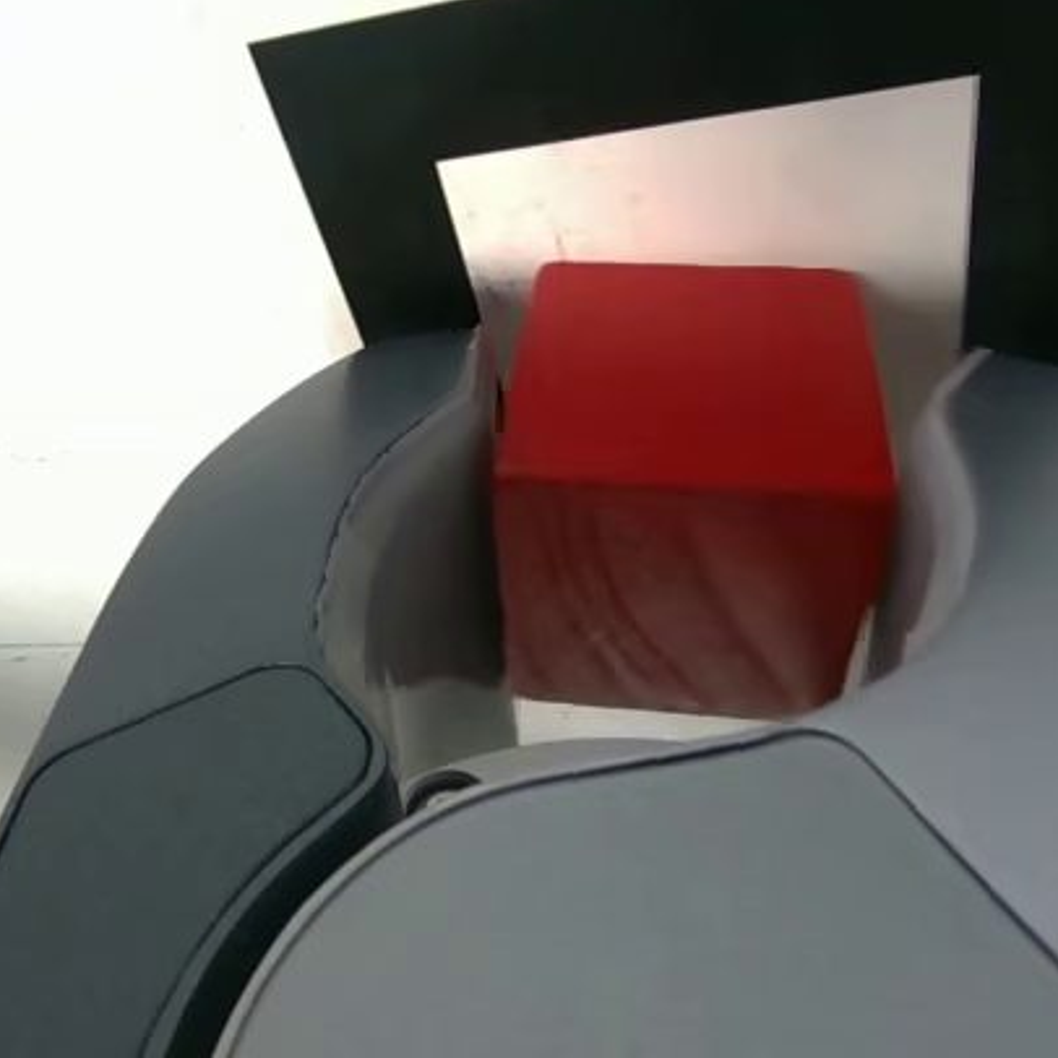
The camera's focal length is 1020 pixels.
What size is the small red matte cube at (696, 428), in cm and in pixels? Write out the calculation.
Actual size ≈ 5.4 cm
Edge pixels: (688, 711), (702, 265)
Size in the image = sqrt((702 - 688)^2 + (711 - 265)^2) = 446 px
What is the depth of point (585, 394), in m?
0.111
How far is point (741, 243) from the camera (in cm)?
12.6
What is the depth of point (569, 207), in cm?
12.6
